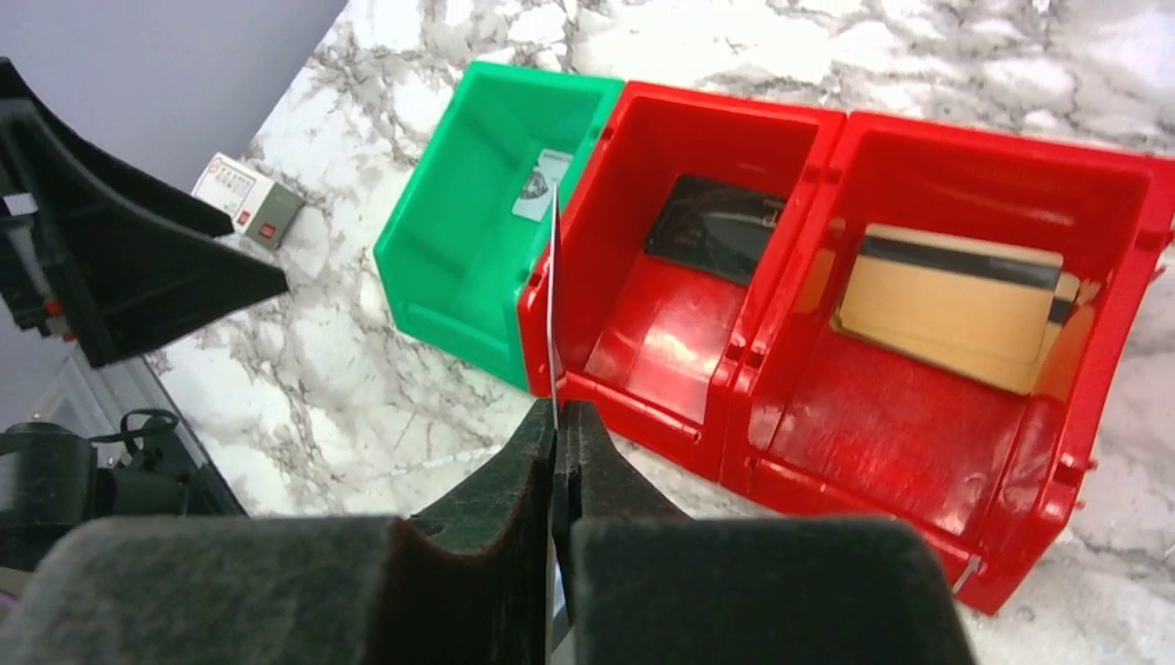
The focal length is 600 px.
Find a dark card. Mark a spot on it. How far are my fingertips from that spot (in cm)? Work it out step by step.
Where the fingertips would meet: pixel (564, 410), depth ≈ 14.9 cm
Dark card: pixel (719, 218), depth ≈ 35.8 cm
Ahead = object depth - fingertip depth = 35.8 - 14.9 = 20.9 cm
Right of the fingertips ≈ 8.3 cm
Down from the fingertips ≈ -8.9 cm
Straight-line distance = √(ahead² + right² + down²) = √(20.9² + 8.3² + (-8.9)²) = 24.2 cm
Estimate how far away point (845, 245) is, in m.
0.29
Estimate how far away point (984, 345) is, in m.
0.28
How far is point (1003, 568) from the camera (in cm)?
22.0
